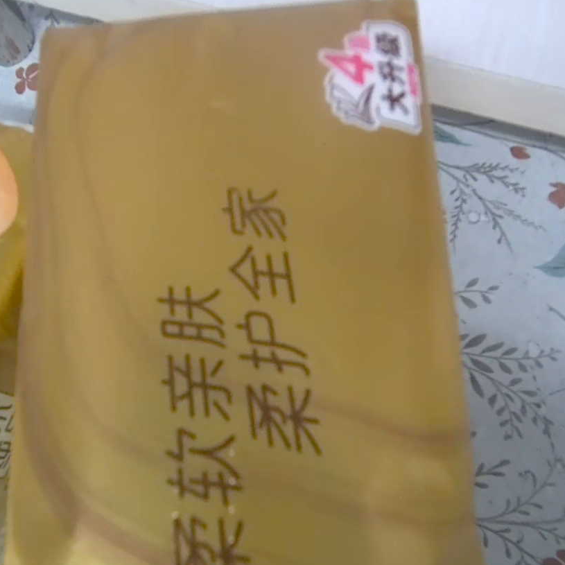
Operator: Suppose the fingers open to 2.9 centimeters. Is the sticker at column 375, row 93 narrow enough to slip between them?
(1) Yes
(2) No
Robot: (1)
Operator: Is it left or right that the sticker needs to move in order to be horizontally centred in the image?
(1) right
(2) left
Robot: (2)
